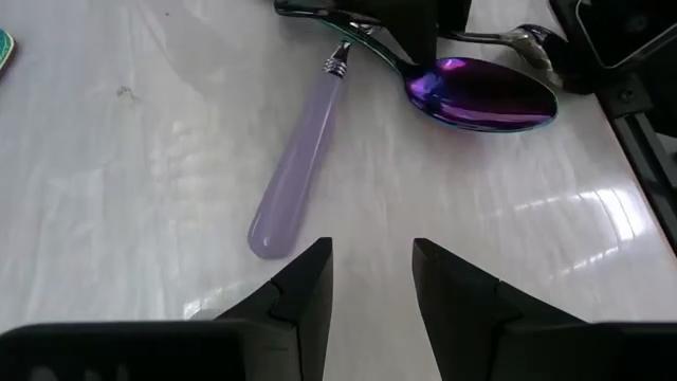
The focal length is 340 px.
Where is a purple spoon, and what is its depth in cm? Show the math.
Pixel: (478, 95)
Edge pixels: (429, 114), (443, 59)
Size in the image = sqrt((443 - 429)**2 + (114 - 59)**2) = 57 px
True size ~ 2.7 cm
Depth = focal length * true size / size in the image = 340 * 2.7 / 57 = 16.1 cm
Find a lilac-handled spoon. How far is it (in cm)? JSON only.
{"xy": [278, 218], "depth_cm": 14.9}
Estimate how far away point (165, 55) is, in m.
0.17
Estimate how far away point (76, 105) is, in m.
0.16
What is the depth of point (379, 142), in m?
0.17
